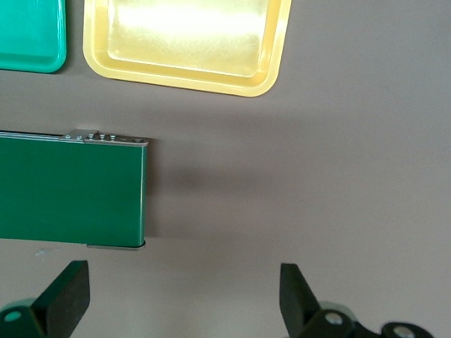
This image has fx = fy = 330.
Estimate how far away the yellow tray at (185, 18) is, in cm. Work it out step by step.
True span ≈ 26.5 cm
Opposite edges: (84, 16), (286, 23)
Span in the image = √((286 − 84)² + (23 − 16)²) = 202 px
Distance = focal length × true span / span in the image = 330 × 26.5 / 202 = 43.3 cm
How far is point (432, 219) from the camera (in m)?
0.542
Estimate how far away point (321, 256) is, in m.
0.557
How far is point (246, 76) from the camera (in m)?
0.473
